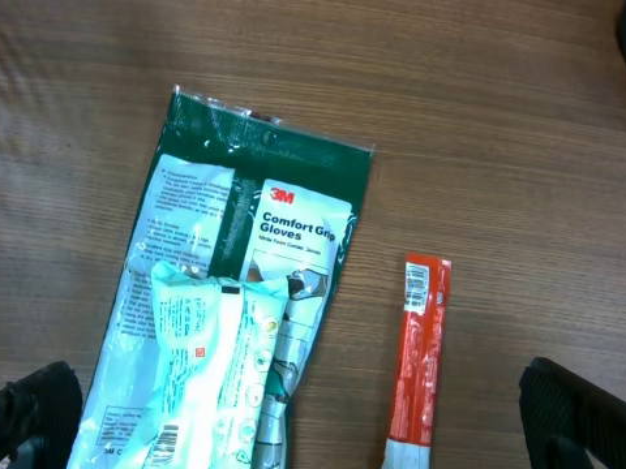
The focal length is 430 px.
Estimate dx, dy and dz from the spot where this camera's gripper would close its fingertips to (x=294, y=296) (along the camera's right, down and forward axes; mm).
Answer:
(-8, 5, 170)

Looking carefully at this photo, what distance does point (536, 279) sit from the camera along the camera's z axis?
30.9cm

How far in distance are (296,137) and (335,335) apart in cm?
13.6

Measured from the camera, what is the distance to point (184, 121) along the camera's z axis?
278mm

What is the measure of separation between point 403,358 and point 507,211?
0.133m

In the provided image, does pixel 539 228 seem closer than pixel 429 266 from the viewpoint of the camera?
No

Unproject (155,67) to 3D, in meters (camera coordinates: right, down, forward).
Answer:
(-0.108, -0.115, 0.287)

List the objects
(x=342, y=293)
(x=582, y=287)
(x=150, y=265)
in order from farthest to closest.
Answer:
(x=582, y=287), (x=342, y=293), (x=150, y=265)

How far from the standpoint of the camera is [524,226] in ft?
1.026

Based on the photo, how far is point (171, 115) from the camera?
277mm

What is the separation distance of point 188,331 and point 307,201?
10.9 cm

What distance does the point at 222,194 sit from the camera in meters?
0.269

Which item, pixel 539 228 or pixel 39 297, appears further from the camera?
pixel 539 228

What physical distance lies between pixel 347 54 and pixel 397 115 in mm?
57

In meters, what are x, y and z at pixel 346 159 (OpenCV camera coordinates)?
(0.023, -0.051, 0.291)

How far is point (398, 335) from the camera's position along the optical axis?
28.9cm

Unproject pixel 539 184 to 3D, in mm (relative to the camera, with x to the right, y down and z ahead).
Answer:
(168, -37, 318)

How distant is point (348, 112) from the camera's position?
30.3cm

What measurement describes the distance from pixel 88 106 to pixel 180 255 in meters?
0.121

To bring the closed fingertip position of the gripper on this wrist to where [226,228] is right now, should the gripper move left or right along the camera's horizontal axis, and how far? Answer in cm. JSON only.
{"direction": "left", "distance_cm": 5.1}

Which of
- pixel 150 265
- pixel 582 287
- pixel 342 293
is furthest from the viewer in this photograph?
pixel 582 287

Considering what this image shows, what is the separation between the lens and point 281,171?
0.916 ft

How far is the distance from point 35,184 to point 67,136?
3.7cm

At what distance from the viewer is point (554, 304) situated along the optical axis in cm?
30.9

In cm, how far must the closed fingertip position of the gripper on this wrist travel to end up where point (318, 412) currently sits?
19.8

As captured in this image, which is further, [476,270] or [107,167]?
[476,270]

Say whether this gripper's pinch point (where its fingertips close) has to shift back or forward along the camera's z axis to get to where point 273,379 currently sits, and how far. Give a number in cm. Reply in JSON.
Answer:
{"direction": "forward", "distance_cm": 15.6}
